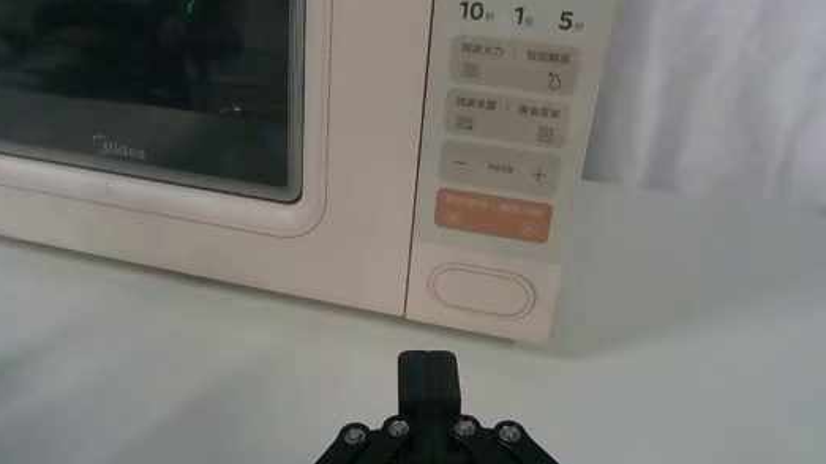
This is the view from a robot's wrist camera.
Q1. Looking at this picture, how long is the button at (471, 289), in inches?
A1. approximately 2.2 in

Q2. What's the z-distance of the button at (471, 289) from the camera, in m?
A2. approximately 0.335 m

